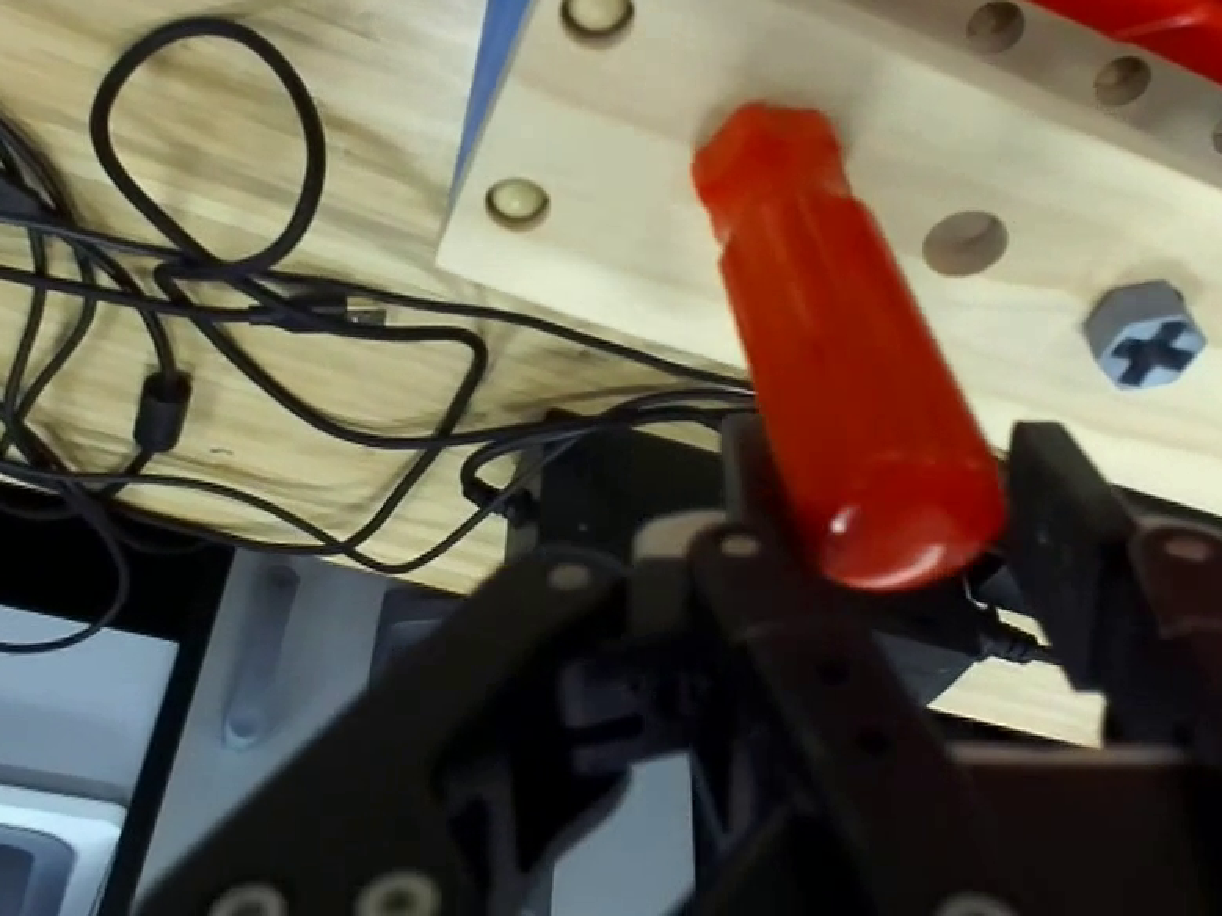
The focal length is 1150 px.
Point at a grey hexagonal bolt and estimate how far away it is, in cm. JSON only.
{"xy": [1145, 341], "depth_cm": 21.5}
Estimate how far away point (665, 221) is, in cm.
19.9
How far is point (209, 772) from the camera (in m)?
0.55
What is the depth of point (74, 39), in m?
0.30
